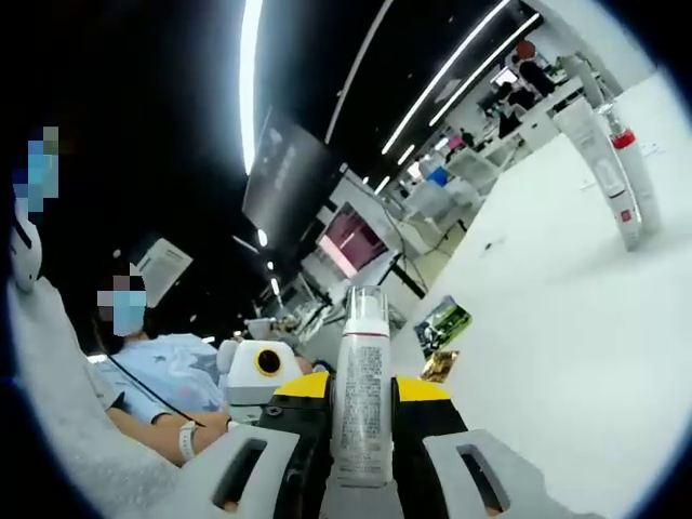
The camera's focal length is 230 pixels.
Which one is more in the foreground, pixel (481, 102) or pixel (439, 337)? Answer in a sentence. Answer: Between pixel (439, 337) and pixel (481, 102), the nearer to the camera turns out to be pixel (439, 337).
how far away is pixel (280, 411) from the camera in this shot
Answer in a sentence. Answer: From the viewpoint of this photo, pixel (280, 411) is 6.4 cm away.
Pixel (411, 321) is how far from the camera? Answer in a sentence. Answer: The camera is separated from pixel (411, 321) by 57.5 cm.
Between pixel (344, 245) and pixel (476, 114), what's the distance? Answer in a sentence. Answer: Measured in 3D, the distance from pixel (344, 245) to pixel (476, 114) is 493.1 cm.
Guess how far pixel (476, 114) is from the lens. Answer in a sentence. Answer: Pixel (476, 114) appears at a camera distance of 357.0 cm.
